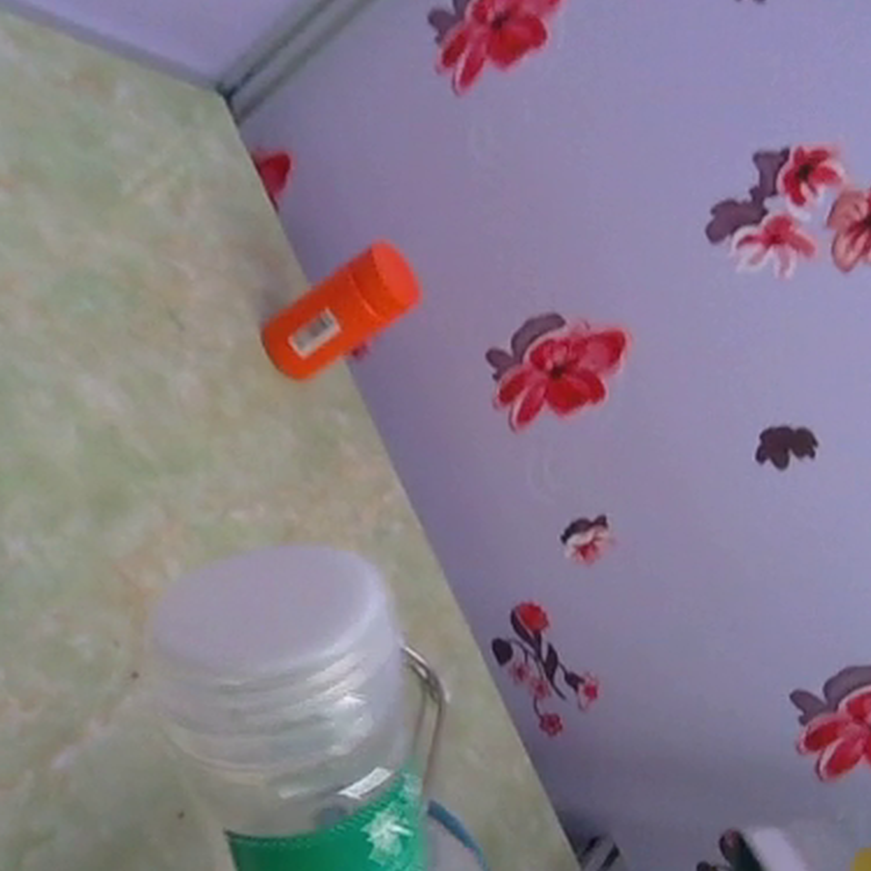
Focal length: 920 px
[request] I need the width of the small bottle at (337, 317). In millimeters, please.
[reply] 49 mm
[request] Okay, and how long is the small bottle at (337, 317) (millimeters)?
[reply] 117 mm
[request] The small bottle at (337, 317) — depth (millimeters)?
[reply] 627 mm
